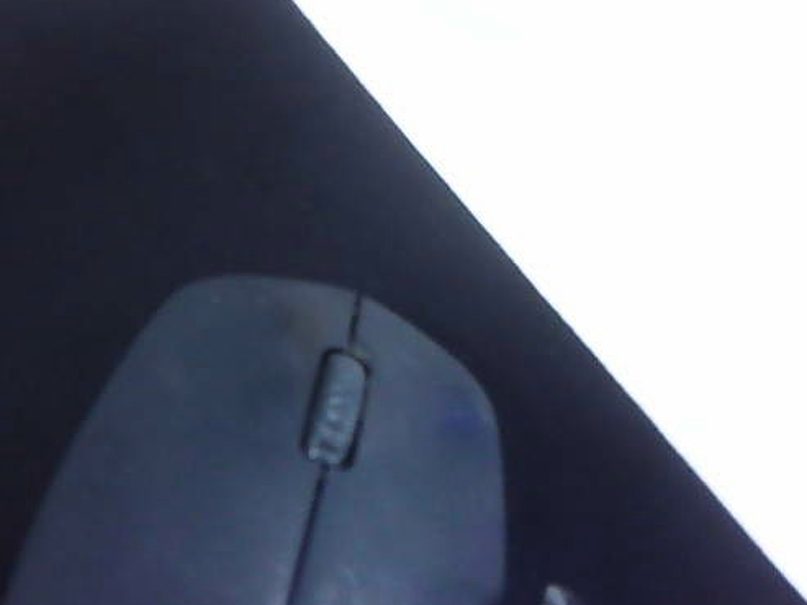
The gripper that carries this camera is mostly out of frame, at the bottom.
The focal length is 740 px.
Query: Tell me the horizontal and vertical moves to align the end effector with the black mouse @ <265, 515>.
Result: right 0.1 centimeters, up 1.1 centimeters
